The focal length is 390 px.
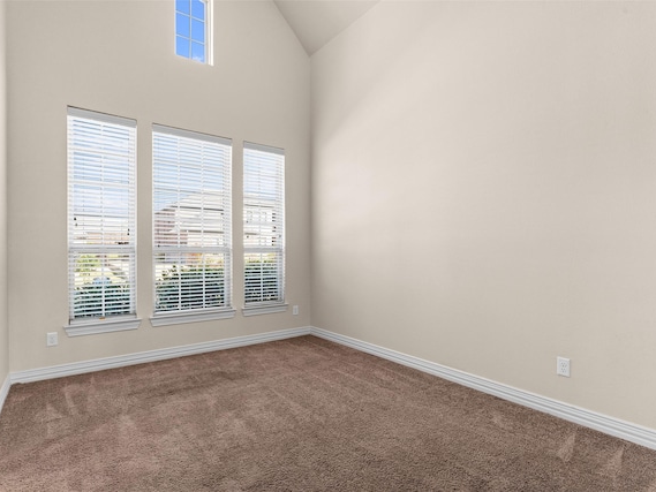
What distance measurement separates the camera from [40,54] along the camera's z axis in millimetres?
3430

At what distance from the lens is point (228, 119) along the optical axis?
4.46 m

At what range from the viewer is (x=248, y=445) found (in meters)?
2.30

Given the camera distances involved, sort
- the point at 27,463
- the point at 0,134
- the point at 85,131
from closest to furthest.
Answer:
the point at 27,463 → the point at 0,134 → the point at 85,131

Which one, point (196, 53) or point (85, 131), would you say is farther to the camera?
point (196, 53)

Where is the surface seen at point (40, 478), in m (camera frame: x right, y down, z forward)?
(-1.43, 1.17, 1.99)

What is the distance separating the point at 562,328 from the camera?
264 cm

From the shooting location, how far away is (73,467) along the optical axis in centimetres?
209

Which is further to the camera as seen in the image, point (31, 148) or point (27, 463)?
point (31, 148)

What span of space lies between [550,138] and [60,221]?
13.3 ft

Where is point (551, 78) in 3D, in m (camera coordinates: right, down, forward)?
(1.56, -1.17, 2.68)

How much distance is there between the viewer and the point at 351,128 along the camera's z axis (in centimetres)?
446

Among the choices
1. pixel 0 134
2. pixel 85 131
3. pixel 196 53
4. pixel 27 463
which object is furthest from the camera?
pixel 196 53

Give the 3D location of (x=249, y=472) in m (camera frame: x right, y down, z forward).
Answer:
(-0.40, 1.17, 2.02)

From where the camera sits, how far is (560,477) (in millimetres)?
1948

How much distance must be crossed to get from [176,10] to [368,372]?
13.9 ft

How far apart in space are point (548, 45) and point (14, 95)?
165 inches

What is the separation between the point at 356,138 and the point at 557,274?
256cm

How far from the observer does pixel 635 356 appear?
90.8 inches

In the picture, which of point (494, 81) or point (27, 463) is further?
point (494, 81)

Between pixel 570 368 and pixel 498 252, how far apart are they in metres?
0.93

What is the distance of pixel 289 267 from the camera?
4.98 m

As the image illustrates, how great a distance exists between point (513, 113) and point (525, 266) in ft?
3.80
